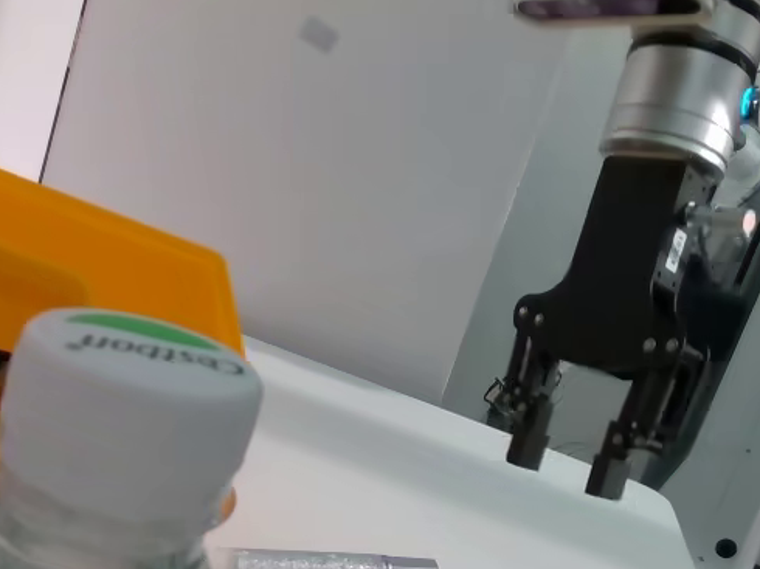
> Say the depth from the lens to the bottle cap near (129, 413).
roughly 11.1 centimetres
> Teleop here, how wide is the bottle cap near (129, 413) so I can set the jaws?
roughly 3.0 centimetres
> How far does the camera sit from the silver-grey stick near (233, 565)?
roughly 42.2 centimetres
